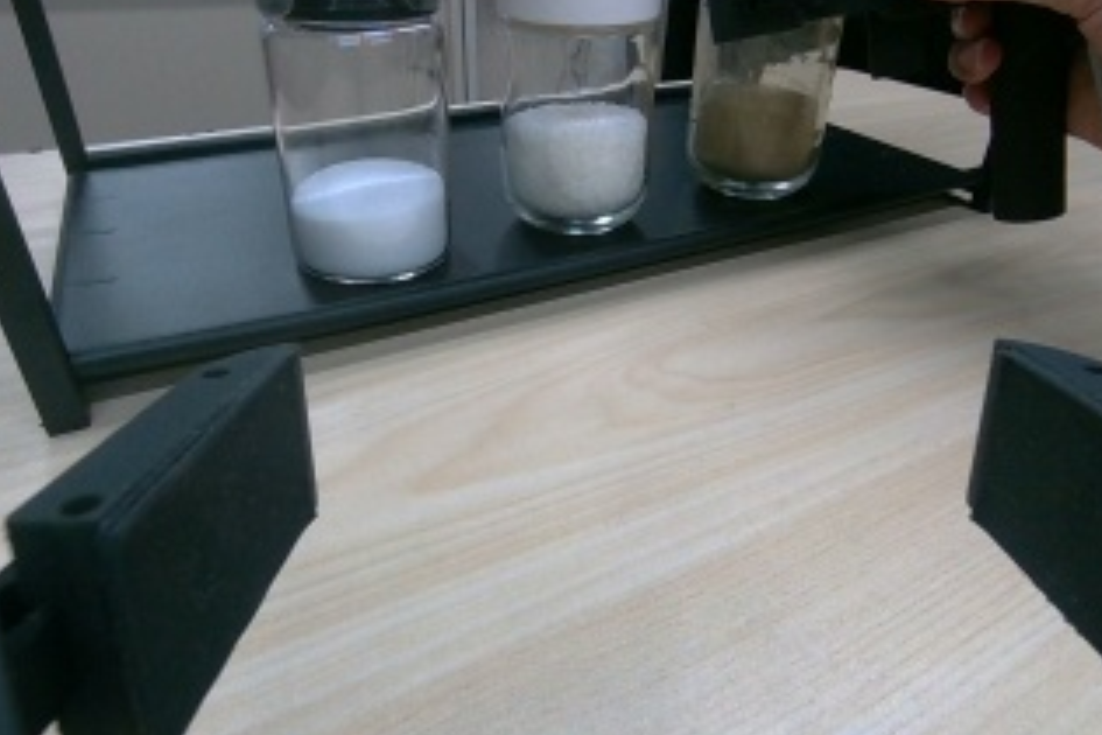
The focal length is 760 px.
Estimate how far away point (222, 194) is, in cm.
33.3
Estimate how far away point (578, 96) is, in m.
0.267
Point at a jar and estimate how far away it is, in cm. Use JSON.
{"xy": [351, 47], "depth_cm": 22.2}
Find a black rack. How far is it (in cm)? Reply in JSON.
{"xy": [187, 292], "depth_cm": 25.6}
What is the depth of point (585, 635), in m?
0.154
